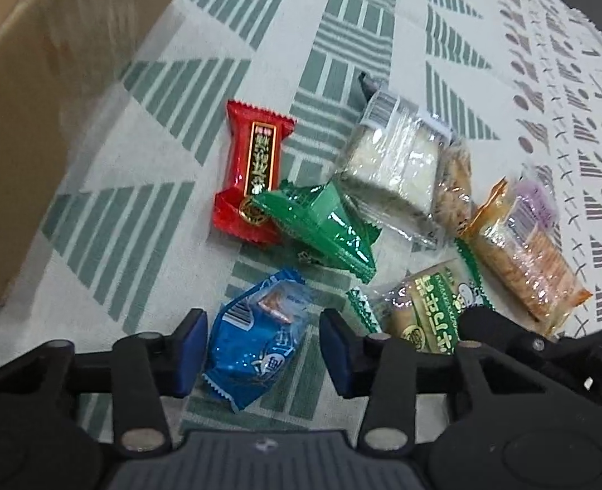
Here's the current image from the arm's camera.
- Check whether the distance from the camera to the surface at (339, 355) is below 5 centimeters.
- no
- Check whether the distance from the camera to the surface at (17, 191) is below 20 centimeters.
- yes
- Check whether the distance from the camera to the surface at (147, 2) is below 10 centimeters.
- no
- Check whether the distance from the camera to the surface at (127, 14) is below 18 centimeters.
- yes
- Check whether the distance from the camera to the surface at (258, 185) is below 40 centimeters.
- yes
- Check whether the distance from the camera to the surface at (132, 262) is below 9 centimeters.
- no
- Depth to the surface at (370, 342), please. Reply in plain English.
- Estimated at 10.3 centimeters.
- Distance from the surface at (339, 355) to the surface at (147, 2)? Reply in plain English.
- Around 15.4 centimeters.
